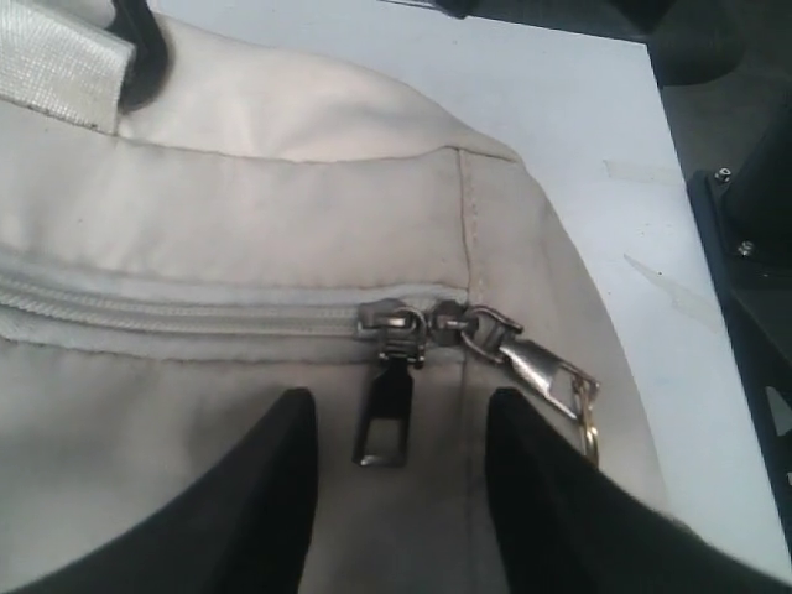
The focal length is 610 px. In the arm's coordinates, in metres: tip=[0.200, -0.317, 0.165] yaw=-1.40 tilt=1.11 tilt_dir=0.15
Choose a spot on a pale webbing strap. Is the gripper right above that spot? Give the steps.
Pale webbing strap: pixel (64, 67)
Spot straight below the gripper: (403, 432)
Error right in the image ≈ -0.071 m
Error up in the image ≈ 0.057 m
Image right, in the arm's axes = (cos(yaw), sin(yaw)) = (cos(-1.40), sin(-1.40)) = (0.170, -0.985)
Image up, in the arm's axes = (-sin(yaw), cos(yaw)) = (0.985, 0.170)
Move = error right × image right + error up × image up = -0.071 × (0.170, -0.985) + 0.057 × (0.985, 0.170) = (0.044, 0.080) m
Target = tip + move = (0.200, -0.317) + (0.044, 0.080) = (0.244, -0.237) m
Distance to move = √(0.044² + 0.080²) = 0.091 m
Lined up (within 0.02 m)? 0.091 ≥ 0.02, so no
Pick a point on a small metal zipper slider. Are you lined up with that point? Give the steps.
Small metal zipper slider: pixel (400, 327)
Spot straight below the gripper: (403, 432)
Error right in the image ≈ -0.001 m
Error up in the image ≈ 0.016 m
Image right, in the arm's axes = (cos(yaw), sin(yaw)) = (cos(-1.40), sin(-1.40)) = (0.170, -0.985)
Image up, in the arm's axes = (-sin(yaw), cos(yaw)) = (0.985, 0.170)
Move = error right × image right + error up × image up = -0.001 × (0.170, -0.985) + 0.016 × (0.985, 0.170) = (0.016, 0.004) m
Target = tip + move = (0.200, -0.317) + (0.016, 0.004) = (0.216, -0.313) m
Distance to move = √(0.016² + 0.004²) = 0.016 m
Lined up (within 0.02 m)? 0.016 < 0.02, so yes
